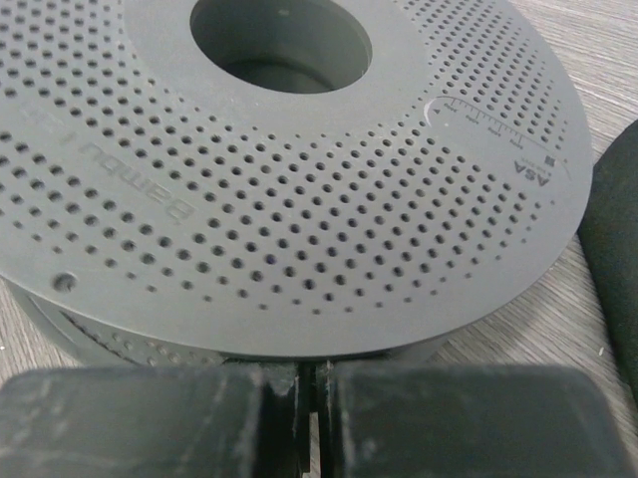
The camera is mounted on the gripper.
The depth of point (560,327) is 15.8 centimeters.
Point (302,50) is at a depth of 15.9 centimeters.
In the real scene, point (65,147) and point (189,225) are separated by 2.9 centimeters, point to point.
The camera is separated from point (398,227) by 9.6 centimeters.
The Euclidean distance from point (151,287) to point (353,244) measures 4.1 centimeters.
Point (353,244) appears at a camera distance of 9.1 centimeters.
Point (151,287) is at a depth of 7.9 centimeters.
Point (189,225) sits 8.6 centimeters from the camera.
